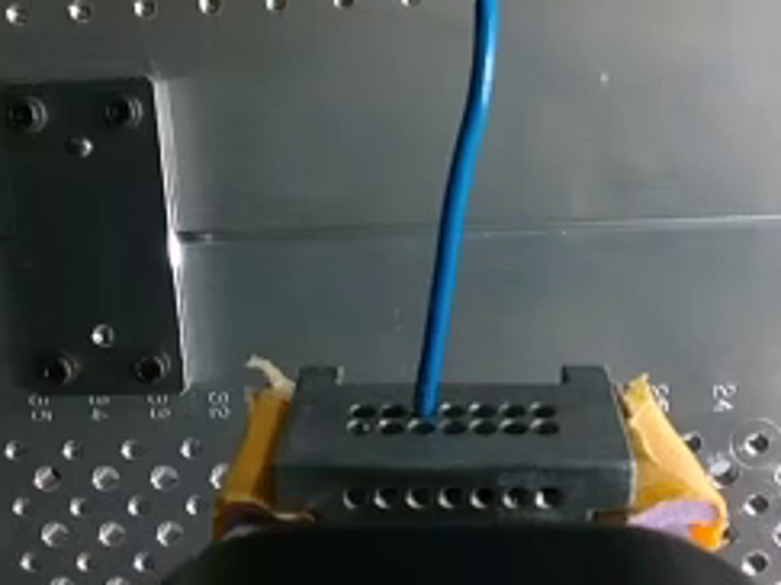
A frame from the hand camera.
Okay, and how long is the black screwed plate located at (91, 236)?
97 mm.

